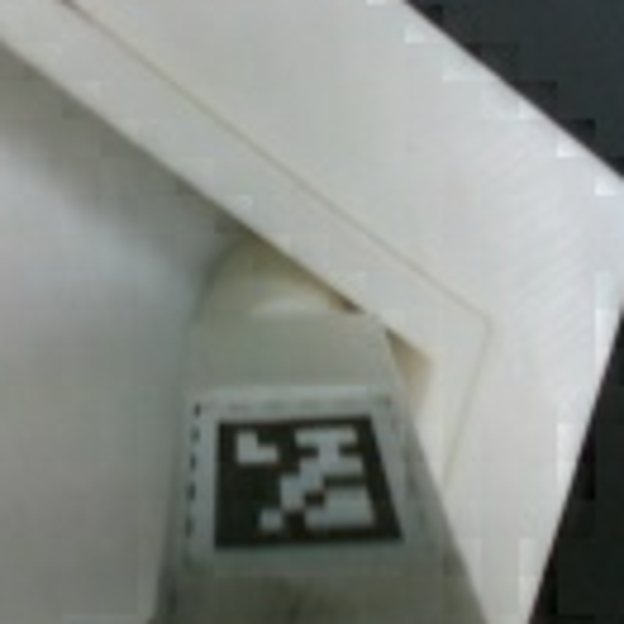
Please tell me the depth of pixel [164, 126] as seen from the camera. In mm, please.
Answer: 111
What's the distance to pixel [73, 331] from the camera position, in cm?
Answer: 14
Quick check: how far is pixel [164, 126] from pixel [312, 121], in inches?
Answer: 1
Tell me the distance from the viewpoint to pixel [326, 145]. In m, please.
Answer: 0.11
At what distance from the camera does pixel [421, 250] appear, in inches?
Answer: 5
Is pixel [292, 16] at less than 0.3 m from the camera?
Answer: yes
